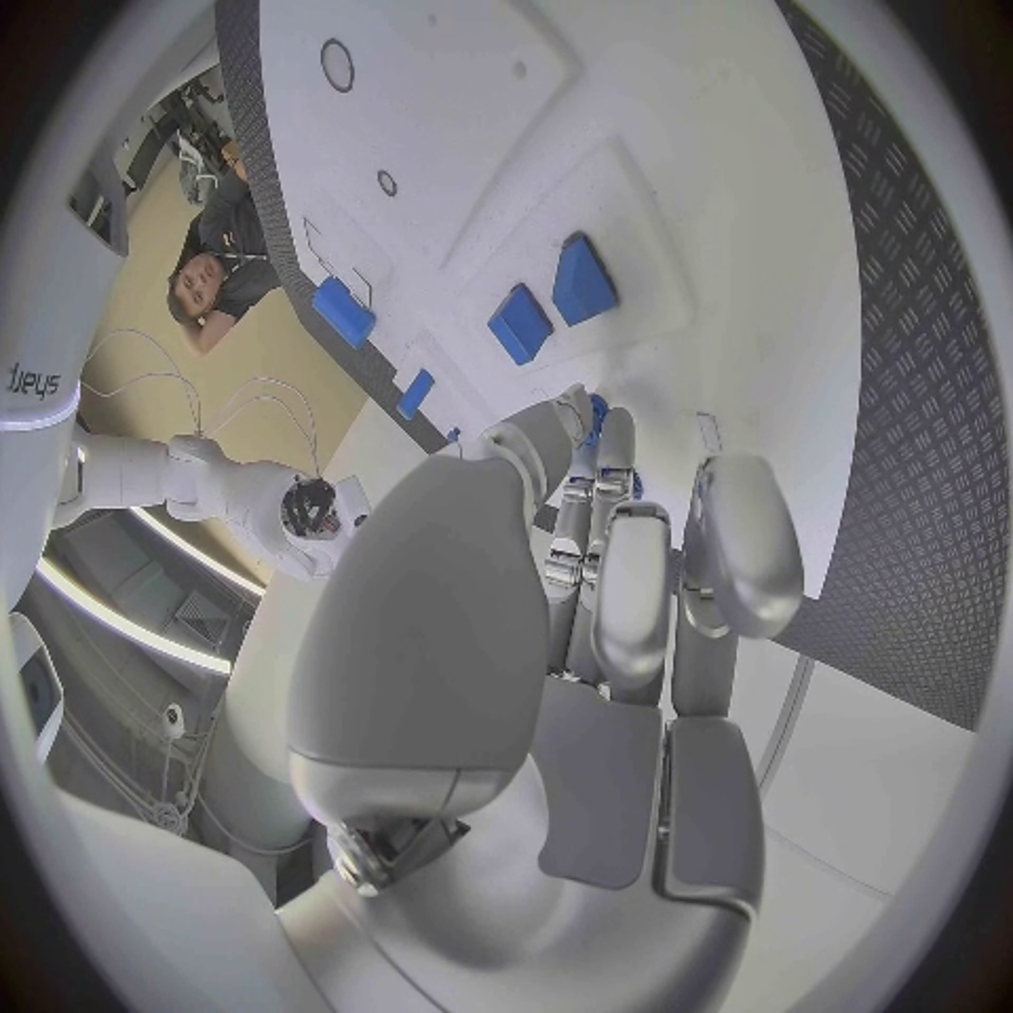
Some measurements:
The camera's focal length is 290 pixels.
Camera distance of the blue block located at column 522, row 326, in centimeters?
about 10.8cm
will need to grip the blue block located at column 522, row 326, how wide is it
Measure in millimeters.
about 20mm
